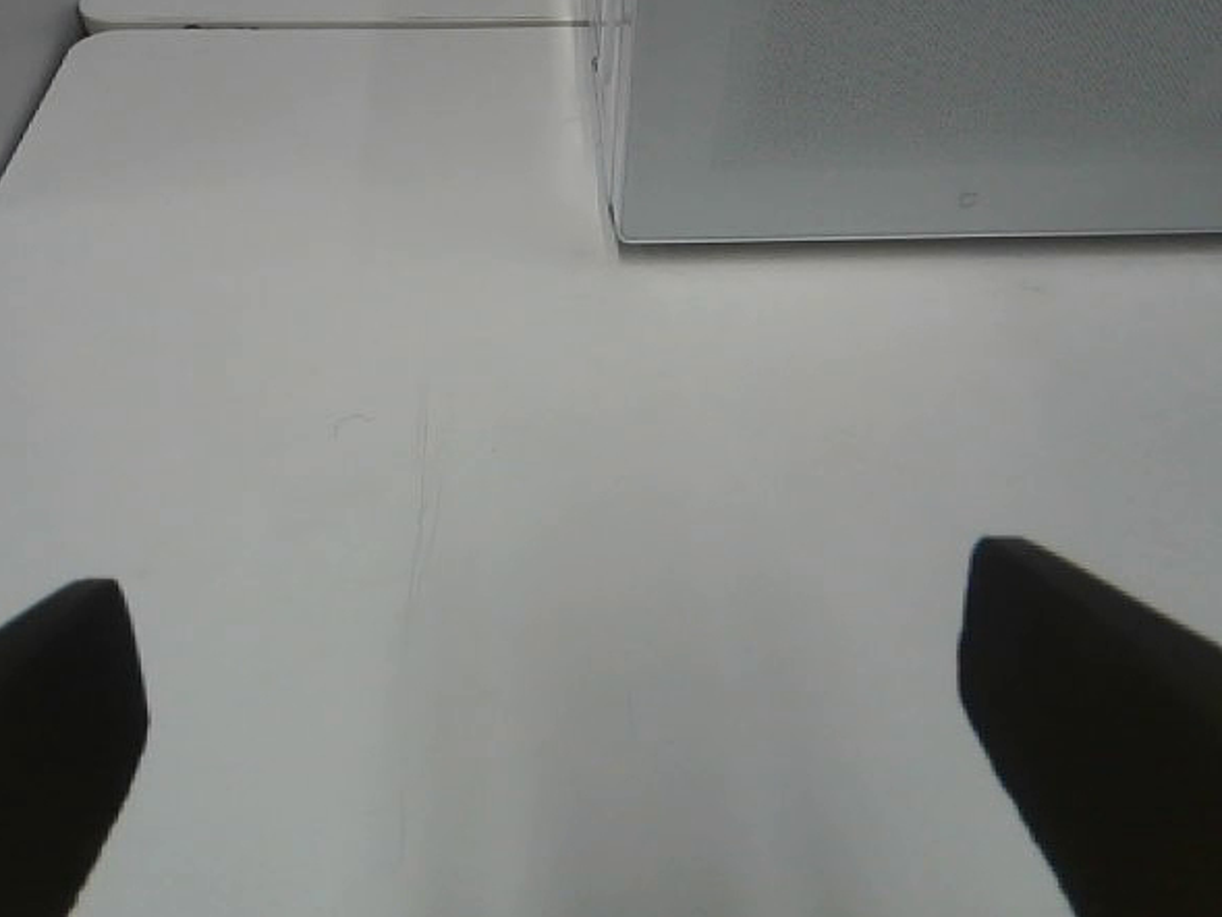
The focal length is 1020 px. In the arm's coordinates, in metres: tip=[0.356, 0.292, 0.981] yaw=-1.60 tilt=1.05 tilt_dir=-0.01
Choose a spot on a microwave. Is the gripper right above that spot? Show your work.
Microwave: pixel (803, 81)
Spot straight below the gripper: below the image
Error right in the image ≈ 0.112 m
Error up in the image ≈ 0.342 m
Image right, in the arm's axes = (cos(yaw), sin(yaw)) = (cos(-1.60), sin(-1.60)) = (-0.029, -1.000)
Image up, in the arm's axes = (-sin(yaw), cos(yaw)) = (1.000, -0.029)
Move = error right × image right + error up × image up = 0.112 × (-0.029, -1.000) + 0.342 × (1.000, -0.029) = (0.339, -0.122) m
Goal = tip + move = (0.356, 0.292) + (0.339, -0.122) = (0.695, 0.170) m
Length of the move = √(0.339² + (-0.122)²) = 0.360 m
Lined up (within 0.02 m)? 0.360 ≥ 0.02, so no
